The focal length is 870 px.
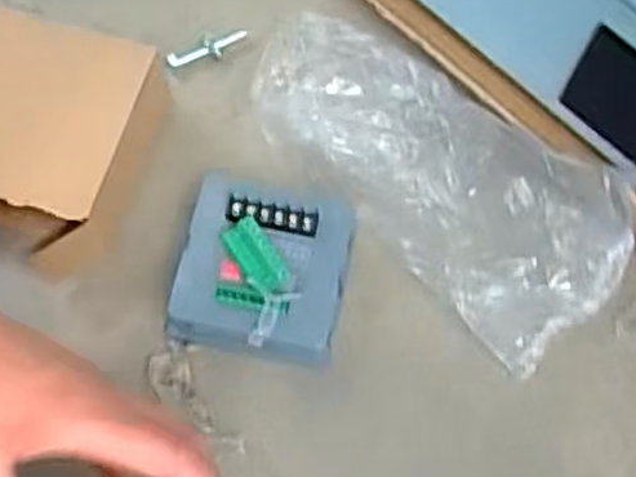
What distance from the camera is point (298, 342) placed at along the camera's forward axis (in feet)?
1.573

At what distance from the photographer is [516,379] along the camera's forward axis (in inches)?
20.10

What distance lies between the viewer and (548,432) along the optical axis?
0.503 m

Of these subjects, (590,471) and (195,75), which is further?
(195,75)

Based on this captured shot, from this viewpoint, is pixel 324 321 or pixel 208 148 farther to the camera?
pixel 208 148

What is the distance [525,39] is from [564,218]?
0.731 ft

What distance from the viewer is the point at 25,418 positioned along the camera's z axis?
13.41 inches

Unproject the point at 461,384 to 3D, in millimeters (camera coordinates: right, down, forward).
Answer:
(84, 86, 510)

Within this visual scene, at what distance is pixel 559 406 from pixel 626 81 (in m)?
0.188

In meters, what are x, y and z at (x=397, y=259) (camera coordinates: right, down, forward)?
(0.049, 0.013, 0.532)

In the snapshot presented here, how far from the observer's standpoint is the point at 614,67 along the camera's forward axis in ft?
1.567

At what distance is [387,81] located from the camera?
0.541 m

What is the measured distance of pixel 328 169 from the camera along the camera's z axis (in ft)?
1.774

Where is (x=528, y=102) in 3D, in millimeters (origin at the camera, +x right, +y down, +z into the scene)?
(135, -87, 559)

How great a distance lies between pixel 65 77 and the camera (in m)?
0.509

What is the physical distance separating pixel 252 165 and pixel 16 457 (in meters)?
0.264

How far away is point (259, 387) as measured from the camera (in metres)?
0.512

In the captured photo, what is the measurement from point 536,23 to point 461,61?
13.2 cm

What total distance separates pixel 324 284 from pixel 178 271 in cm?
8.2
